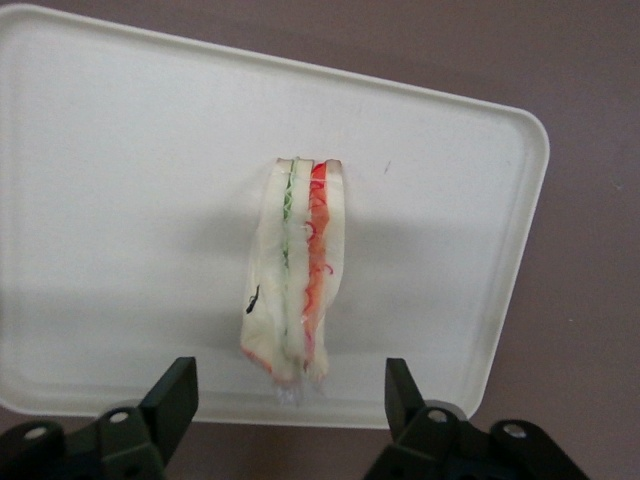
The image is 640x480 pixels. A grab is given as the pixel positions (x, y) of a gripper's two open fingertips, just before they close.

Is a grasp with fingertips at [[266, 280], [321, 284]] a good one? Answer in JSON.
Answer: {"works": false, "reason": "too_narrow"}

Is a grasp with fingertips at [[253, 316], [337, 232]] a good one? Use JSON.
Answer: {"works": false, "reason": "too_narrow"}

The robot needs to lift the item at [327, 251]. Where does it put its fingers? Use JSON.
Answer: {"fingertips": [[234, 267], [352, 281]]}

